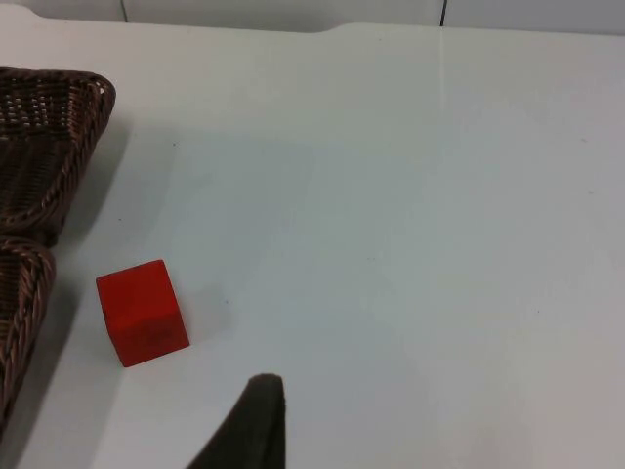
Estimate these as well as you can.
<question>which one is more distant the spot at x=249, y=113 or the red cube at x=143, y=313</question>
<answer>The spot at x=249, y=113.</answer>
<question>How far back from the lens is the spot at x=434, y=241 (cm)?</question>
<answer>50.1 centimetres.</answer>
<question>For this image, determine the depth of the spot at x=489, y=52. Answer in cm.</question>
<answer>68.8 centimetres.</answer>
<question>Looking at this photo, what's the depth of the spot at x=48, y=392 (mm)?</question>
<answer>414 millimetres.</answer>
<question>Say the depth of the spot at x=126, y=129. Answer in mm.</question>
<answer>599 millimetres.</answer>
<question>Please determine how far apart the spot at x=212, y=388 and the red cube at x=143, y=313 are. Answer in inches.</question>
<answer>2.8 inches.</answer>
